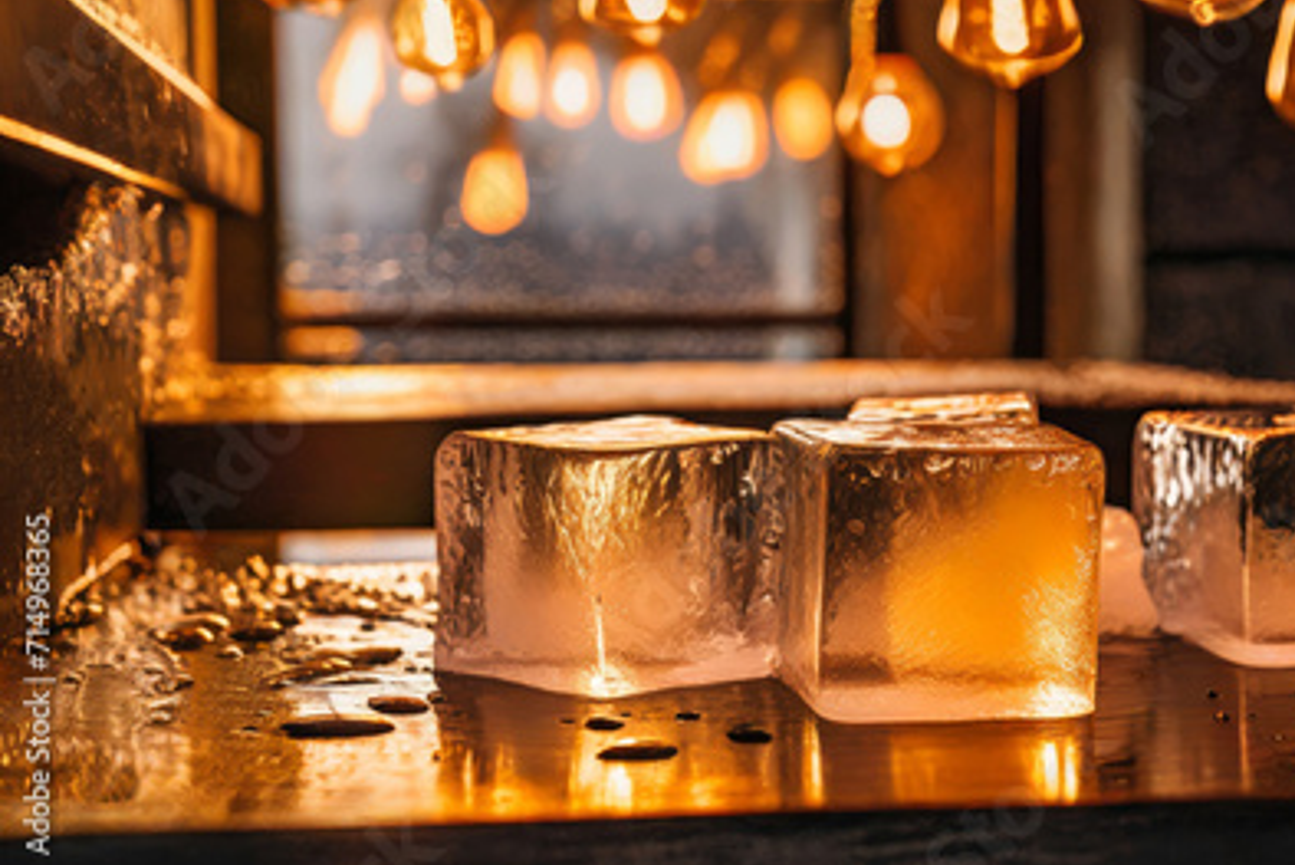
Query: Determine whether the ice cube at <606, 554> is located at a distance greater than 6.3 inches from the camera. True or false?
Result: true
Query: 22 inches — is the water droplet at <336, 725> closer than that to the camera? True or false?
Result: true
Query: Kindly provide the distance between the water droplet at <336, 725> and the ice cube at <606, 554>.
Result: Looks like 1.8 inches.
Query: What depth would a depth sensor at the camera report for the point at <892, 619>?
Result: I'd say 14.9 inches.
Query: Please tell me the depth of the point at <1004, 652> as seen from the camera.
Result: The camera is 15.0 inches from the point at <1004, 652>.
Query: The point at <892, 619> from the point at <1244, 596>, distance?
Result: Best guess: 2.6 inches.
